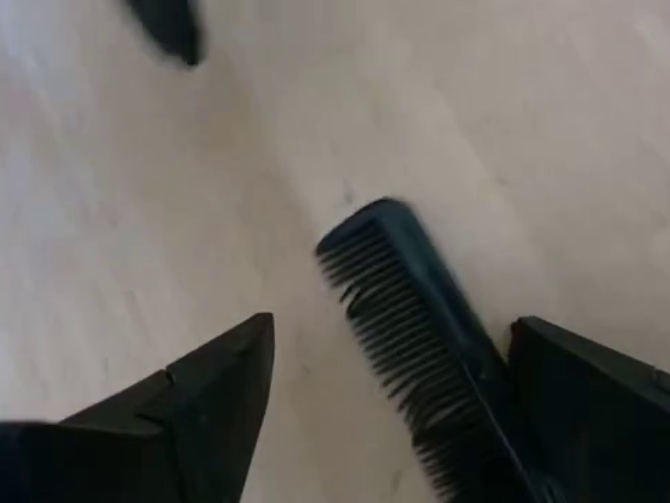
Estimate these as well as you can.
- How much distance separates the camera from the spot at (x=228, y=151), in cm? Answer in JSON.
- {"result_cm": 13.7}
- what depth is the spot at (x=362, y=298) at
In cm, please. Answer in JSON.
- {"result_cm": 11.5}
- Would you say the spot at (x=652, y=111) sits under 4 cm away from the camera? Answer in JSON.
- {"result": false}
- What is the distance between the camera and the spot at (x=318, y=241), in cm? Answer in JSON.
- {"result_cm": 12.2}
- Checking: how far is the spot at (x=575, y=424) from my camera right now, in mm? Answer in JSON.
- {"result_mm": 78}
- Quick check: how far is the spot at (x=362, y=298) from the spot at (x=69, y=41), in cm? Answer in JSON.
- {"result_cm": 14.4}
